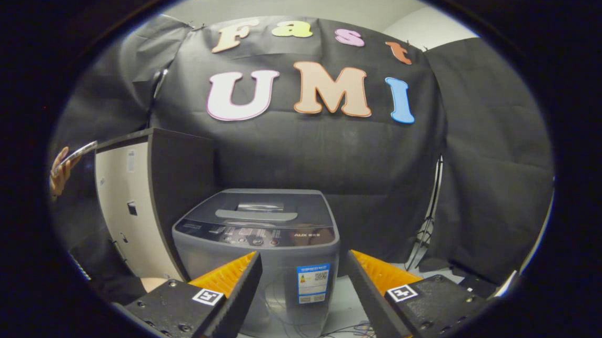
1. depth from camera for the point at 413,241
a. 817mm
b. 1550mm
a
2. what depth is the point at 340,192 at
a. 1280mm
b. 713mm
b
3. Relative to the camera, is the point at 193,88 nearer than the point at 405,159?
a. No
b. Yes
b
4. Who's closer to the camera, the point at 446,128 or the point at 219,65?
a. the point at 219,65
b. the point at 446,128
a
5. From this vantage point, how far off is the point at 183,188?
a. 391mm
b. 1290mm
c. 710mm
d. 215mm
a
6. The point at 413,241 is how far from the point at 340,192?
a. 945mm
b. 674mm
b
